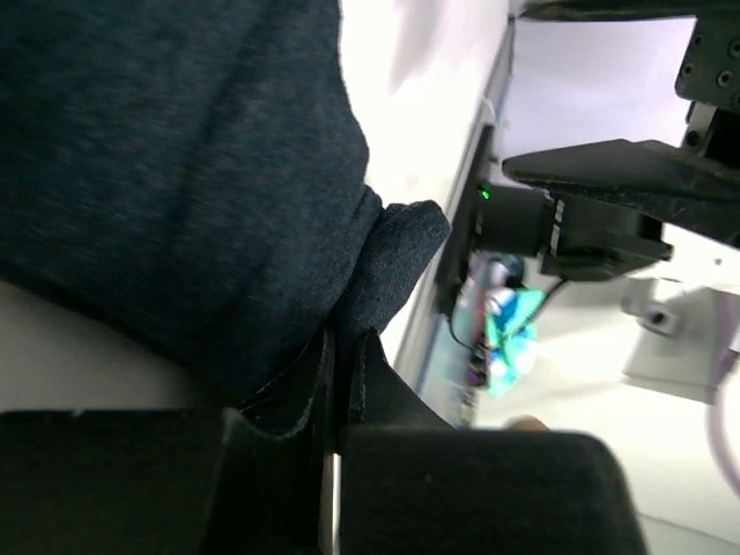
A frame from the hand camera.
* **pixel (570, 267) to pixel (192, 205) dist (centimeters):** 34.1
* **lens-to-pixel (194, 60) distance (centimeters):** 7.5
* **distance from pixel (237, 20) to pixel (303, 116) (centimeters):** 2.5
* **distance between pixel (94, 59) and pixel (652, 470) (centimeters):** 146.1
* **pixel (303, 116) depth (centimeters):** 10.3
